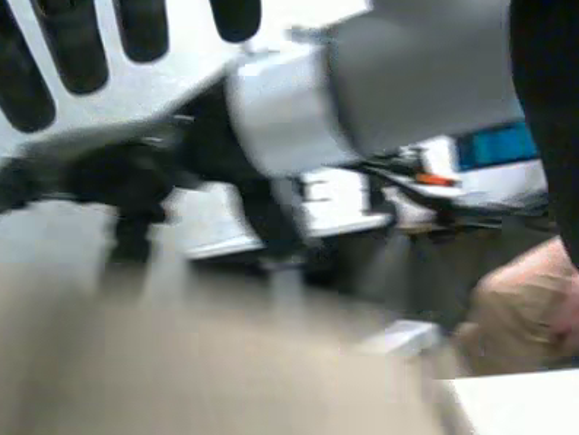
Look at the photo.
Find the depth of the spot at [127, 81]. (Unit: m) Just the number.
Answer:
1.53
Which is closer to the camera if you compare the spot at [139, 95] and the spot at [528, 362]?
Answer:
spot at [528, 362]
Depth reading at the spot at [236, 248]? (Unit: m) Just the number.
Answer:
1.73
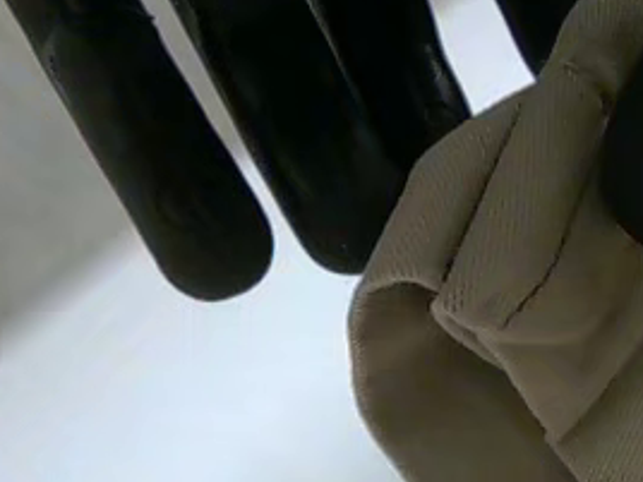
Find the depth of the spot at [327, 456]. (Unit: m) Just the number.
Answer:
0.31
Which is closer to the camera if you compare the spot at [291, 320] and the spot at [29, 394]?
Answer:
spot at [291, 320]
Depth reading at the spot at [73, 329]? (Unit: m) Just the number.
Answer:
0.56
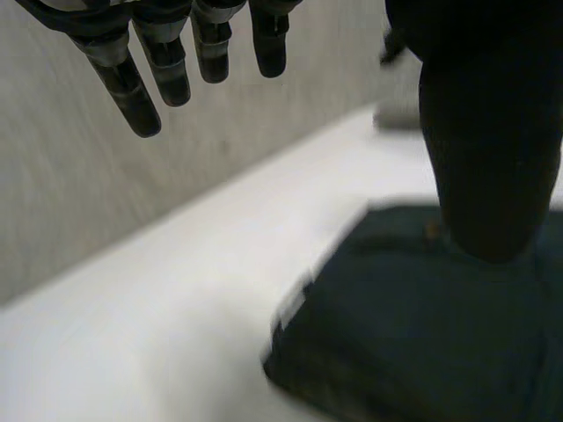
Find the depth of the spot at [40, 124]. (Unit: m) Just the number.
Answer:
0.53
Which is closer to the camera if you compare the spot at [11, 163] and the spot at [193, 193]?
Answer:
spot at [11, 163]
Depth reading at the spot at [283, 377]? (Unit: m) Just the number.
Answer:
0.26
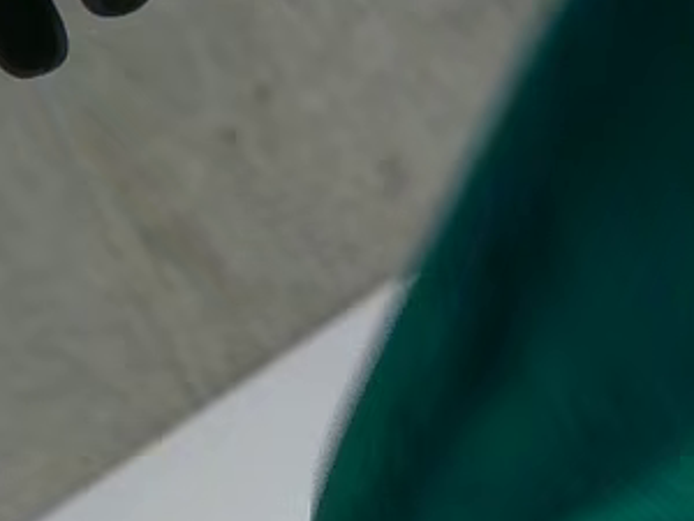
Find the depth of the spot at [350, 75]. (Unit: m) Just the number.
Answer:
0.68
Which is closer to the camera if you compare the spot at [468, 40] and the spot at [207, 135]?
Answer:
spot at [207, 135]
Depth reading at the spot at [230, 163]? (Unit: m) Just the number.
Answer:
0.63
